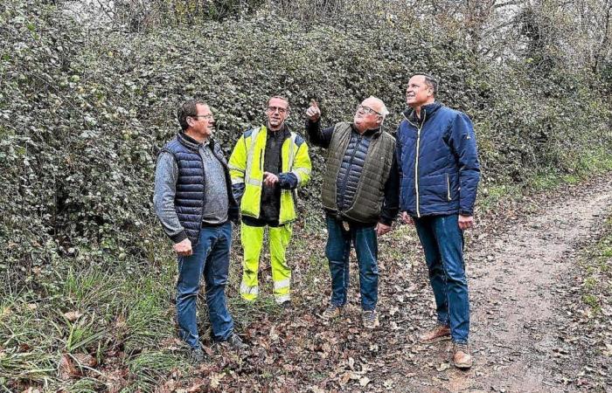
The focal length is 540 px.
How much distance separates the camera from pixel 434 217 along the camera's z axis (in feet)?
15.2

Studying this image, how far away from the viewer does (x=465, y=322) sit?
4.63m

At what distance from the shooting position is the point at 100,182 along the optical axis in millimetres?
5422

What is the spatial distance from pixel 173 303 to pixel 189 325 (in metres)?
0.75

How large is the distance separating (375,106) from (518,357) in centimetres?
258

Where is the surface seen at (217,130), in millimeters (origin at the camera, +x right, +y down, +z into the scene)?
(-1231, -916, 7516)

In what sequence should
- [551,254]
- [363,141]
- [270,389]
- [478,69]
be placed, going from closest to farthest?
[270,389]
[363,141]
[551,254]
[478,69]

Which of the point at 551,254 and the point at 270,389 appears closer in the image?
the point at 270,389

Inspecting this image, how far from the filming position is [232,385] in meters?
4.12

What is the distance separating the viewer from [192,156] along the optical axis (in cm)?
432

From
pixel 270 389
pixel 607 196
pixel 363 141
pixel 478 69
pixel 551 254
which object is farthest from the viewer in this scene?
pixel 478 69

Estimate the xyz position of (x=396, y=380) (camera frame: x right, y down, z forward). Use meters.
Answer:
(0.75, 1.52, 4.48)

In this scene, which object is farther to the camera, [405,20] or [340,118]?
[405,20]

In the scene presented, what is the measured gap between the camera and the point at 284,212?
5.51 metres

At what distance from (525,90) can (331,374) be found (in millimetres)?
14645

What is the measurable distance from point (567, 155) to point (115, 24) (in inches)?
475

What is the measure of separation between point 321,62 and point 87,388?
25.4ft

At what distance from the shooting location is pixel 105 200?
5.47 metres

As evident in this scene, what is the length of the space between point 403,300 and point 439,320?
1.16 metres

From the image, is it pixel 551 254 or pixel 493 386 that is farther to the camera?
pixel 551 254

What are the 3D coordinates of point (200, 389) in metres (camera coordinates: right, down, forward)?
(-0.77, 1.42, 3.96)

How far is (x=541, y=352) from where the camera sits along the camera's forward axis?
4.86 meters

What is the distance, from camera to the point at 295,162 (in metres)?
5.49
